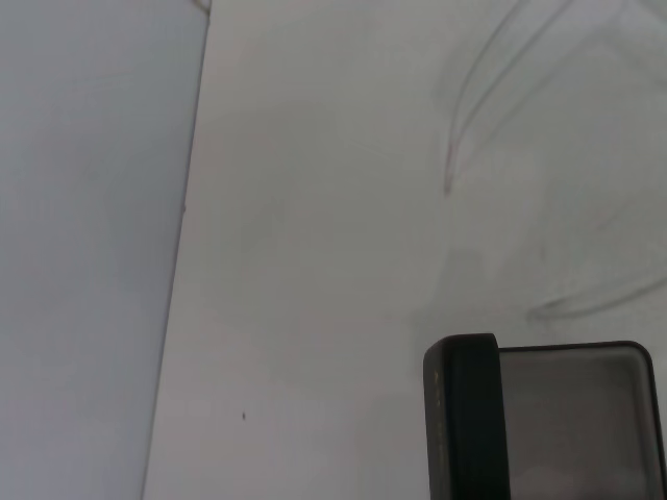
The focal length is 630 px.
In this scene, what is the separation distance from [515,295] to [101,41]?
257 mm

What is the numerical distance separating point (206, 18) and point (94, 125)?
5.10 inches

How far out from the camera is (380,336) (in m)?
0.336

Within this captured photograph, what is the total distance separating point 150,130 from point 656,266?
0.282 meters

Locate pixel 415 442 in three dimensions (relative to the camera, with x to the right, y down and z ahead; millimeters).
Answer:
(43, 93, 312)

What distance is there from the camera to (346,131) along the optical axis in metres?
0.379

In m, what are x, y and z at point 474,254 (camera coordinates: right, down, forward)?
(0.075, 0.001, 0.324)

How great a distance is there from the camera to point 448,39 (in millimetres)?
363

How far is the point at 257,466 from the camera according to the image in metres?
0.353

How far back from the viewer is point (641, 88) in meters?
0.309

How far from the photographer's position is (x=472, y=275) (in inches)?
12.66

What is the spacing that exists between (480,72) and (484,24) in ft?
0.094

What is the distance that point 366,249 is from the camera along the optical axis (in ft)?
1.159

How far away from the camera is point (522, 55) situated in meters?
0.341

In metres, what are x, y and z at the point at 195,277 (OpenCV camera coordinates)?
(-0.085, 0.016, 0.411)

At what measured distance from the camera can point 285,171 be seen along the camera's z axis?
1.295ft

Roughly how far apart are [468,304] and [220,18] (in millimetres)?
276

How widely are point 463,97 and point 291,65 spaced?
120mm
